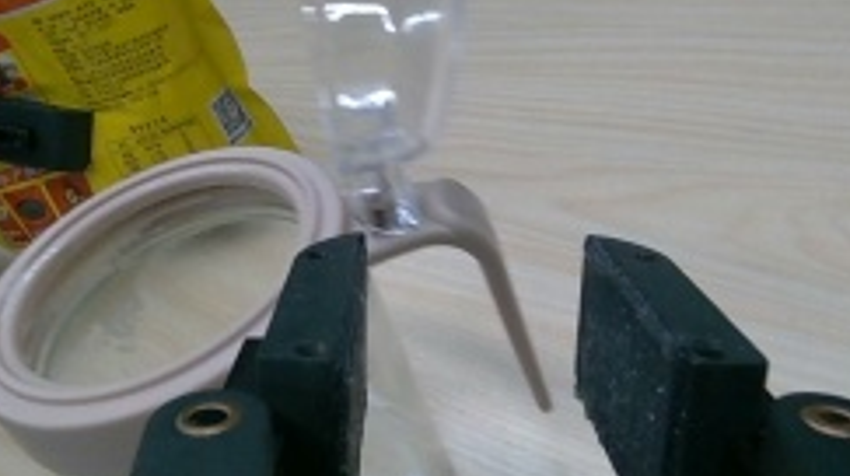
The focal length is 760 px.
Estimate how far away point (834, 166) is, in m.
0.254
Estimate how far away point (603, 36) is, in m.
0.364
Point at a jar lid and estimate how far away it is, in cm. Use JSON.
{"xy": [127, 302], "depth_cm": 18.5}
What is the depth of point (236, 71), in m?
0.281
